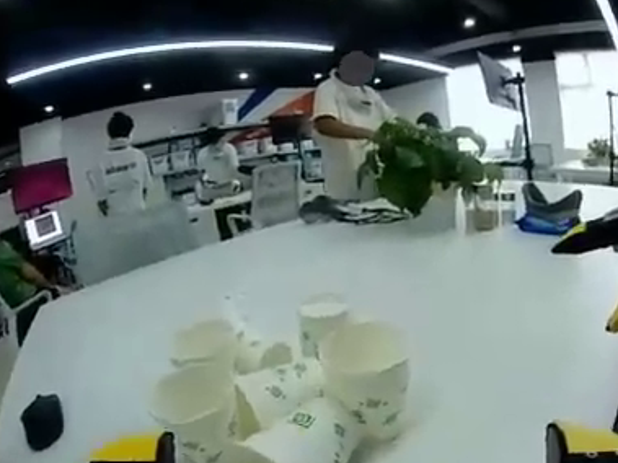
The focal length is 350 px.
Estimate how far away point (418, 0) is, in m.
3.256
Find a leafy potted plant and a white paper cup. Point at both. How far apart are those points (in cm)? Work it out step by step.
Leafy potted plant: at (418, 165), depth ≈ 83.2 cm
White paper cup: at (323, 313), depth ≈ 33.3 cm
Difference across the image ≈ 35.9 cm
Depth difference = 83.2 − 33.3 = 49.9 cm
Distance = √(difference across the image² + depth difference²) = √(35.9² + 49.9²) = 61.5 cm
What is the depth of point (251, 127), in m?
4.966
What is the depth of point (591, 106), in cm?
380.5
